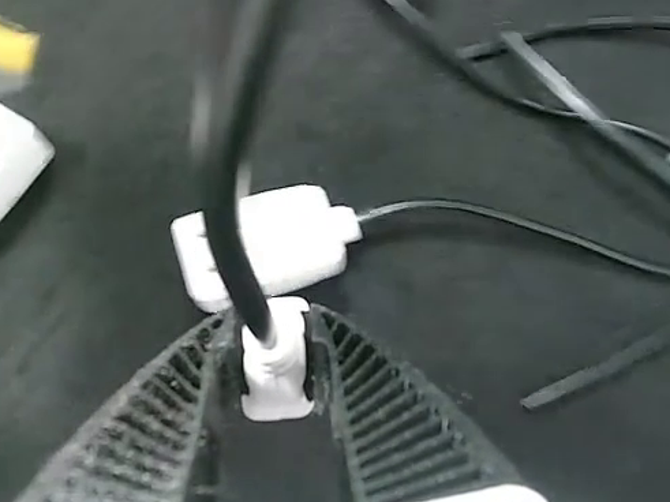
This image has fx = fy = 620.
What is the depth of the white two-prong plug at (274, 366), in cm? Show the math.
Real size ≈ 2.6 cm
Opposite edges: (271, 298), (278, 421)
Apparent size = √((278 − 271)² + (421 − 298)²) = 123 px
Distance from the camera = focal length × real size ÷ apparent size = 620 × 2.6 ÷ 123 = 13.1 cm
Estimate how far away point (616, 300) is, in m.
0.208
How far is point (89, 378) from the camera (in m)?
0.201
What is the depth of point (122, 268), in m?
0.212
